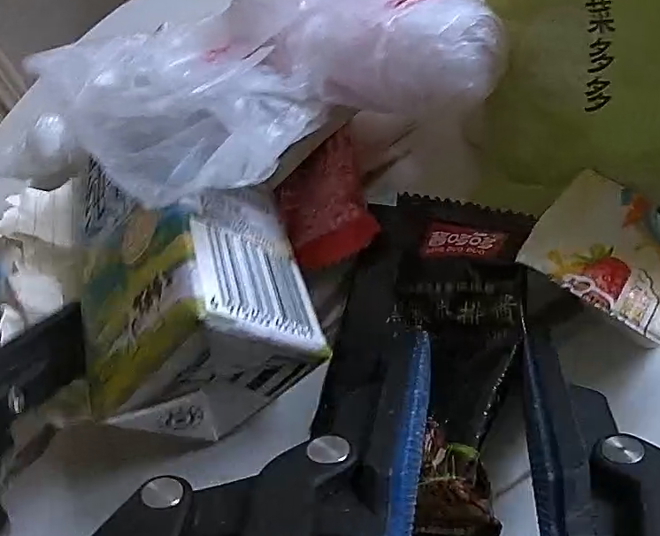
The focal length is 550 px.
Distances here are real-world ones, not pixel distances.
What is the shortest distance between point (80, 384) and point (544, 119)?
0.471 ft

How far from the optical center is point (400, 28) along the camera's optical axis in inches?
4.93

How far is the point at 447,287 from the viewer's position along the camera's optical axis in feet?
0.42

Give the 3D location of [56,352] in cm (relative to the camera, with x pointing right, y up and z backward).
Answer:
(-7.3, -2.3, -12.9)

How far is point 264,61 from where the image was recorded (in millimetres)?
129

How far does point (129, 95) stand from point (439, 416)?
0.10 m

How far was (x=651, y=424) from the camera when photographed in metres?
0.11

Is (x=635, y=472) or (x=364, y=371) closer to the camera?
(x=635, y=472)

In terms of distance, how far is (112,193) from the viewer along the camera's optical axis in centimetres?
14.3

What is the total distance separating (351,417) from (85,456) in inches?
4.65

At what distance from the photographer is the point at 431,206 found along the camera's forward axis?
144mm

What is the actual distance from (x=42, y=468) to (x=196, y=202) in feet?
0.40

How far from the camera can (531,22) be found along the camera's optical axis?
0.13 m

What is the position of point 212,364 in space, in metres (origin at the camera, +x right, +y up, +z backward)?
(-0.026, -0.021, -0.118)

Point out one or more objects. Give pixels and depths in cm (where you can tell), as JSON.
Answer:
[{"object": "carton", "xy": [191, 311], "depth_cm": 10.5}, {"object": "green packet", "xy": [615, 65], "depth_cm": 11.1}, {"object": "black wrapper", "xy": [442, 348]}, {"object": "small strawberry sachet", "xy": [639, 278], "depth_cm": 10.9}, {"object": "clear bag", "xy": [263, 65]}]

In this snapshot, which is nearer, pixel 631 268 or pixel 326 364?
pixel 631 268

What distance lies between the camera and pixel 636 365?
12.0 cm
